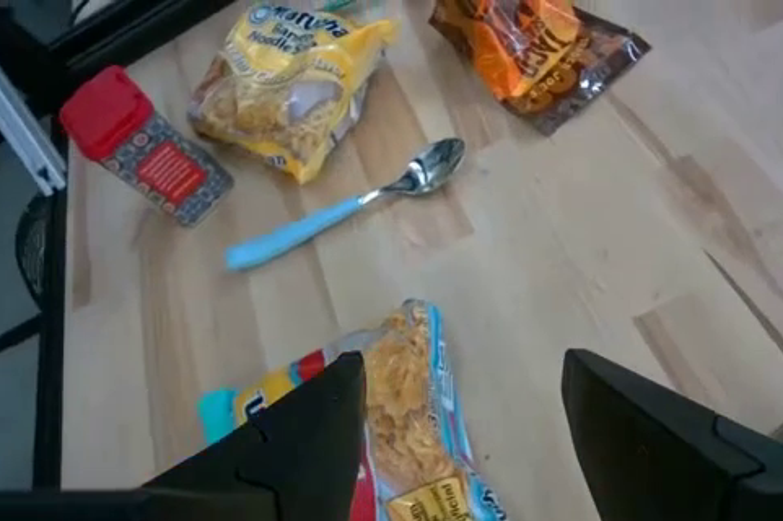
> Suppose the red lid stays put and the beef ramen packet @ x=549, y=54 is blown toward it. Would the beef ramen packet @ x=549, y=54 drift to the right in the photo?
no
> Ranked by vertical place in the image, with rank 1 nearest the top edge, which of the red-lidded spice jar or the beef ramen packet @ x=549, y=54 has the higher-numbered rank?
the red-lidded spice jar
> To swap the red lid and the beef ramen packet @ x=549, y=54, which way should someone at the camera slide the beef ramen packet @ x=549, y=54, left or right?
left
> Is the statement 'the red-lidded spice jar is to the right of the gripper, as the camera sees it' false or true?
false
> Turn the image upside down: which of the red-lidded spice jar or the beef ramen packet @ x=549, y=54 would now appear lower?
the beef ramen packet
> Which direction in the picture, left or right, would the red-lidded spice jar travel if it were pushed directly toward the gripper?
right
